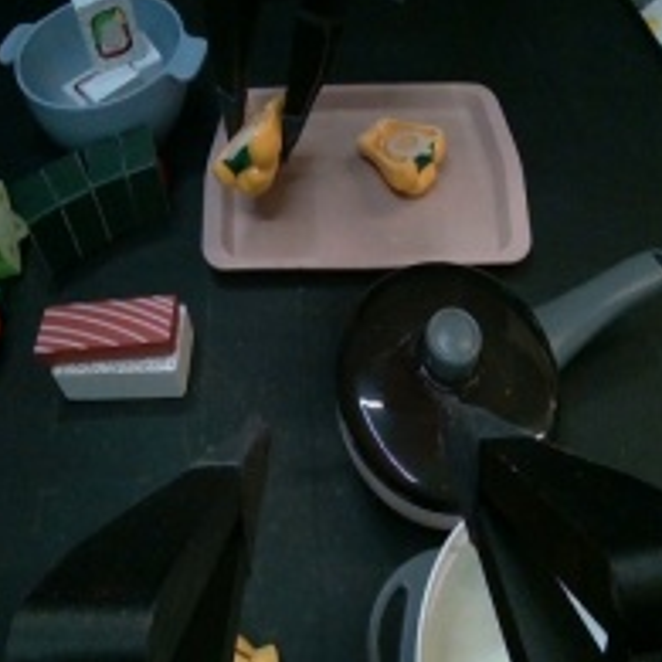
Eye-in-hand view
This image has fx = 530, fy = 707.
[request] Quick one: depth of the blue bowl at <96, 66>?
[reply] It's roughly 435 mm from the lens.
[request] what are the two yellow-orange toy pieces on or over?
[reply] They're on or just over the pinkish tray, one of them between the tips of a dark gripper.
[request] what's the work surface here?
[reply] It's a dark, nearly black tabletop.
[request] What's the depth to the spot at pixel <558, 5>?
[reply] 554 mm from the camera.
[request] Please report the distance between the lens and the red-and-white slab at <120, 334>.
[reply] Roughly 319 mm.
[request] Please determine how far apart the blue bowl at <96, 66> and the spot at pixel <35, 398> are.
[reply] They're about 213 mm apart.
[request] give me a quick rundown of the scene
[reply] Toy kitchen items are spread out on a dark table, including a lidded pan, a pinkish tray with yellow-orange pieces, a blue-grey bowl and a red-and-white striped block. Black gripper jaws reach in from the bottom, and another dark gripper comes in from the top over the tray. The lighting is fairly dim.
